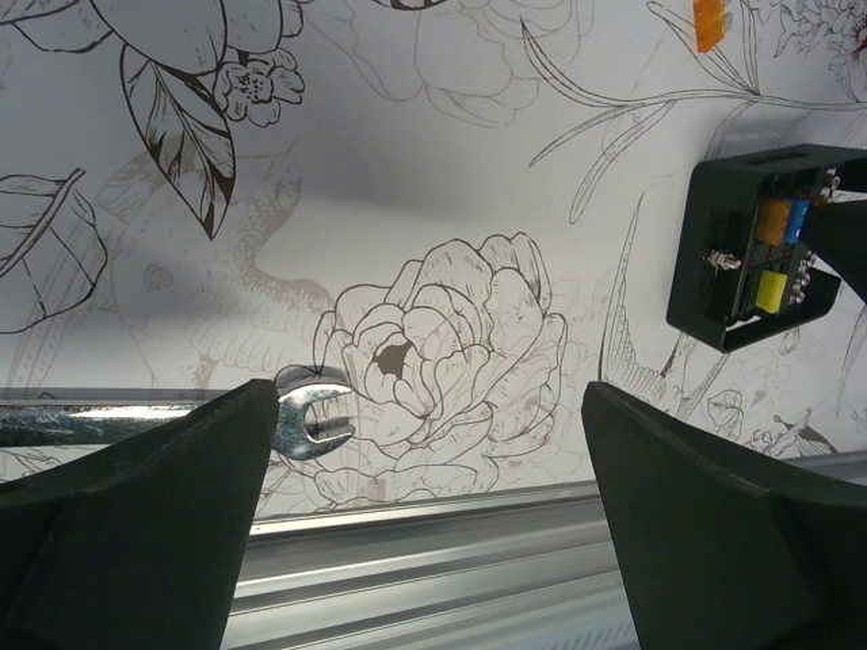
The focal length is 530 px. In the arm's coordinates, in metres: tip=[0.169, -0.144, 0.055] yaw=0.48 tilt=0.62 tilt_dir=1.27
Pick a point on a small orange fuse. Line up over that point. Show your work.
Small orange fuse: pixel (714, 34)
Where the gripper would land: (351, 320)
Offset right in the picture ~ 0.158 m
Offset up in the picture ~ 0.095 m
Picture right, in the arm's axes = (cos(yaw), sin(yaw)) = (cos(0.48), sin(0.48)) = (0.887, 0.462)
Picture up, in the arm's axes = (-sin(yaw), cos(yaw)) = (-0.462, 0.887)
Move = offset right * picture right + offset up * picture up = 0.158 * (0.887, 0.462) + 0.095 * (-0.462, 0.887) = (0.096, 0.157) m
Target = tip + move = (0.169, -0.144) + (0.096, 0.157) = (0.265, 0.013) m
Distance to move = sqrt(0.096**2 + 0.157**2) = 0.184 m
Lined up before moving (within 0.02 m)? 0.184 >= 0.02, so no
